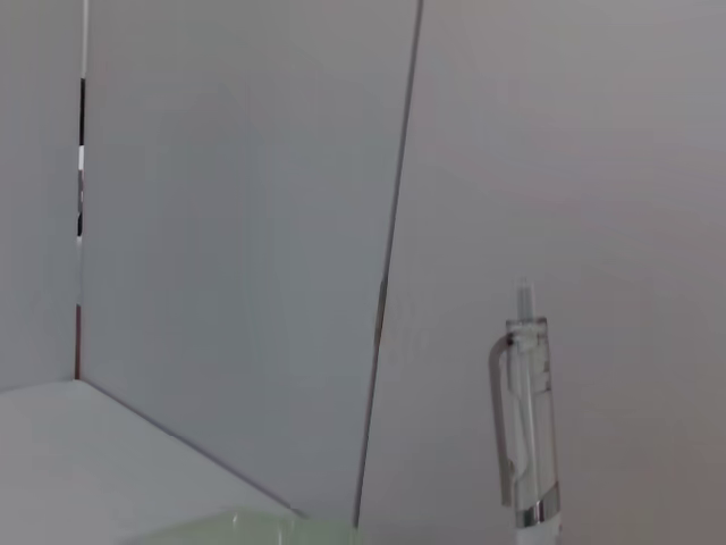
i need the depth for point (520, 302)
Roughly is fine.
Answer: 16 inches.
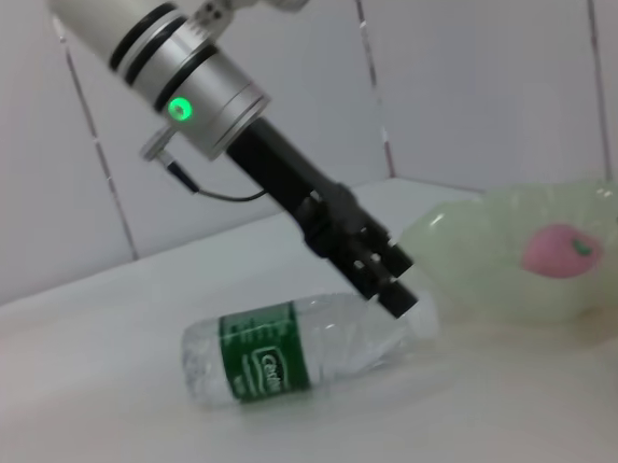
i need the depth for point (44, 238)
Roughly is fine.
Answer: 32 inches.
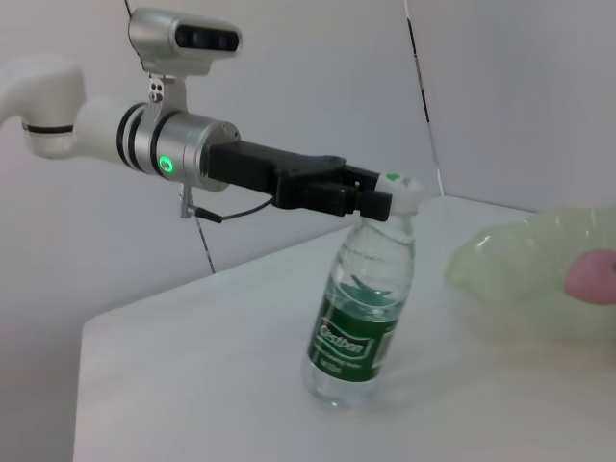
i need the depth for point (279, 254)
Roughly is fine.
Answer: 35 inches.
